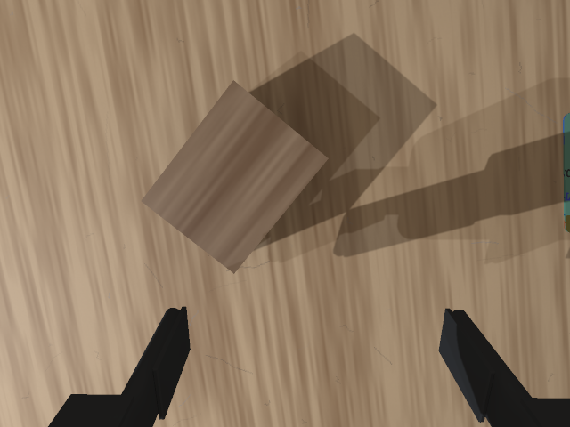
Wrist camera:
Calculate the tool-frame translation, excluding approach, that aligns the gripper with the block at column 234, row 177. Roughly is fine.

30 mm left, 51 mm up

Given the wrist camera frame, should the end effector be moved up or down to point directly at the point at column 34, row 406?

down

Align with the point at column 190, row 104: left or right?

left

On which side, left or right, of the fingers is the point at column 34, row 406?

left

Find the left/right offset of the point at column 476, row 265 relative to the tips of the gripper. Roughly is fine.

78 mm right

